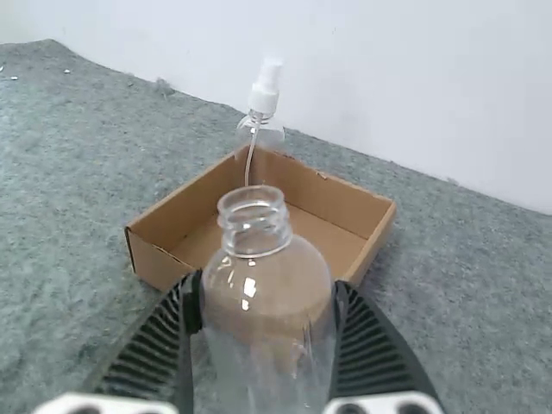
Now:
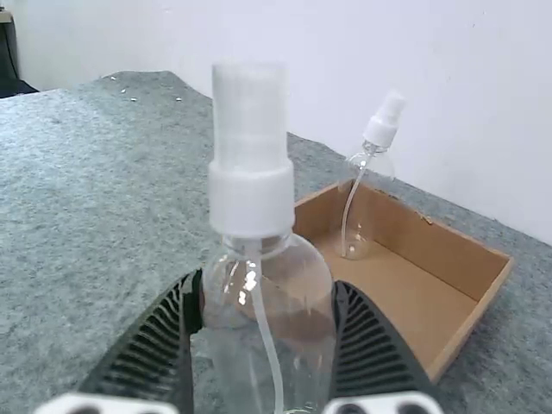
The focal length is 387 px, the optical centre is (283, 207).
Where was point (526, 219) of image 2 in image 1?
[419, 156]
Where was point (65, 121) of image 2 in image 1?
out of view
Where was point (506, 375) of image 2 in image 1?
[395, 304]
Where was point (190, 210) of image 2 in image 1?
[92, 197]
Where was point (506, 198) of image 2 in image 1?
[402, 139]
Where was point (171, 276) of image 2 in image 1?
[79, 270]
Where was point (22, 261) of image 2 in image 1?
out of view
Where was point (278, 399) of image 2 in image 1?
moved
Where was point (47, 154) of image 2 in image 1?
out of view
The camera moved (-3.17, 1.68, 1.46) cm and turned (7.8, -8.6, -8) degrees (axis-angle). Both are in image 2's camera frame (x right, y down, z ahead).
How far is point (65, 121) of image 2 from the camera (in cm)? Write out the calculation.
Same point in image 1: out of view, so can't triangulate
Depth ≈ 44.5 cm
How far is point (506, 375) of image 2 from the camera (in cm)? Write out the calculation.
Same point in image 1: (395, 304)
Lens distortion: small
With the camera's turn undone = (395, 304) rotated by (-7.8, 8.6, 8) degrees = (448, 391)
Disparity in x = 448 - 506 = -58 px
Pixels from centre = 448 - 283 = 165 px
Depth = (focal length * move right - pixels from centre * move ahead) / disparity = (387 * (-3.17) - 165 * 1.46) / (-58) = (-1226.79 - 240.9) / (-58) = -1467.69 / (-58) = 25.3 cm
